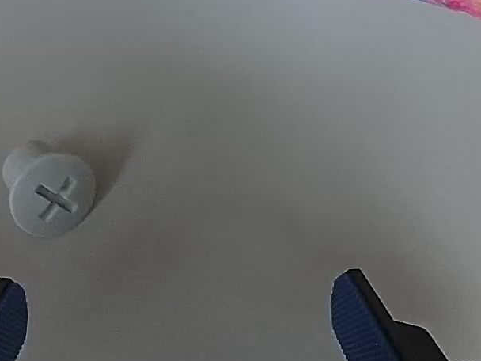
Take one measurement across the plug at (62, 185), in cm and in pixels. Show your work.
True size ≈ 3.2 cm
Endpoints: (8, 197), (96, 179)
Size in the image = sqrt((96 - 8)^2 + (197 - 179)^2) = 90 px
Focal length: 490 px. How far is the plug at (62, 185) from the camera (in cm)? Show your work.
Distance = focal length * true size / size in the image = 490 * 3.2 / 90 = 17.4 cm
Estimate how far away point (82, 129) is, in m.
0.209
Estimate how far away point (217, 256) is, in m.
0.159
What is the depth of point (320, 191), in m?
0.169
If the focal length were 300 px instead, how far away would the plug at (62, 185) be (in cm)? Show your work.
Distance = focal length * true size / size in the image = 300 * 3.2 / 90 = 10.7 cm
